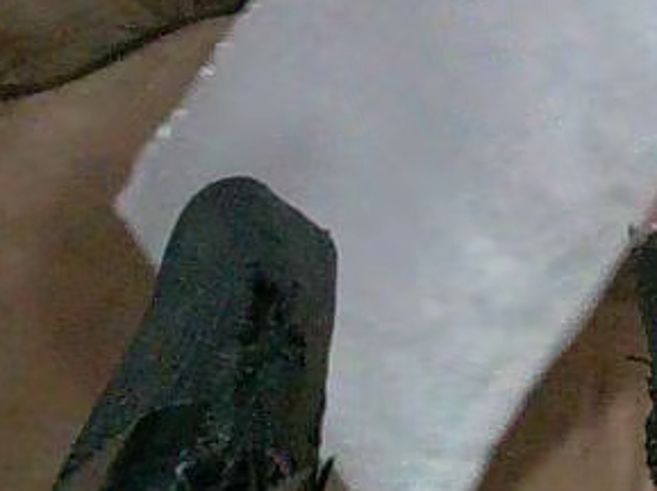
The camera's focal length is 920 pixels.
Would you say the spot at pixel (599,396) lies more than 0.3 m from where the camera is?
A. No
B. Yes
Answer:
B
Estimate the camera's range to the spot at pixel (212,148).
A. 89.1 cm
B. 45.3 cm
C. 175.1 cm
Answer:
B
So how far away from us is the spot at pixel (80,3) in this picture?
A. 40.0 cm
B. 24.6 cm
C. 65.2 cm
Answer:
C
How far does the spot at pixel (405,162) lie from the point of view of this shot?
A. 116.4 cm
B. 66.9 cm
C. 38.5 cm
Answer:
C
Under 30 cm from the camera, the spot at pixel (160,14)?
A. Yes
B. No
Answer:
B
